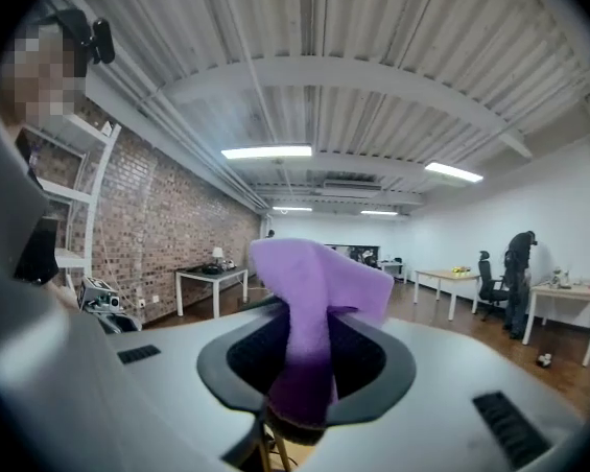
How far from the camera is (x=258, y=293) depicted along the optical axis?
366.3cm

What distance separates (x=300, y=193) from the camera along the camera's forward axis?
158.33 inches

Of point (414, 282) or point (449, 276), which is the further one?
point (414, 282)

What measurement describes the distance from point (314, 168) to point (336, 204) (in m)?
2.486

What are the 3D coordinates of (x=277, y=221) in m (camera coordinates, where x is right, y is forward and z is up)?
(-0.598, 5.253, 0.471)

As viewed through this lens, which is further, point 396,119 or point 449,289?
point 449,289

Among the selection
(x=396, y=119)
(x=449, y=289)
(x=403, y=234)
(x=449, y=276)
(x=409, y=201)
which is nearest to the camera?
(x=396, y=119)

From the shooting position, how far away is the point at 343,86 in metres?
1.030

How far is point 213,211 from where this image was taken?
3.122m

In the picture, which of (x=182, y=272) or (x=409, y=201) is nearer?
(x=182, y=272)

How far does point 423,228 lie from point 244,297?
488.2 cm

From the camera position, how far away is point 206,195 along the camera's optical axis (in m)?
2.841

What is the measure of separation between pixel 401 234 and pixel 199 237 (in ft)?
18.712

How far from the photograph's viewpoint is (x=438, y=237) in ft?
10.031

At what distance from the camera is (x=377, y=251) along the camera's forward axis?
472.2 centimetres

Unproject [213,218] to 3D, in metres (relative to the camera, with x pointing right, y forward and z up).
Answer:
(-1.714, 3.132, 0.346)

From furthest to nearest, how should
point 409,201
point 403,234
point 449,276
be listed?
point 403,234 > point 409,201 > point 449,276

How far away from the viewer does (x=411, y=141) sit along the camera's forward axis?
1852 mm

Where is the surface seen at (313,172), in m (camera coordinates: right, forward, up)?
(0.413, 3.368, 1.430)

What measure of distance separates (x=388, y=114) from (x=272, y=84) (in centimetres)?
149.4

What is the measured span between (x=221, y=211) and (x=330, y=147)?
2.672 meters

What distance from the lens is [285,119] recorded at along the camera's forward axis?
187.7cm

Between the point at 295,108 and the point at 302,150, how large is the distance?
635 mm
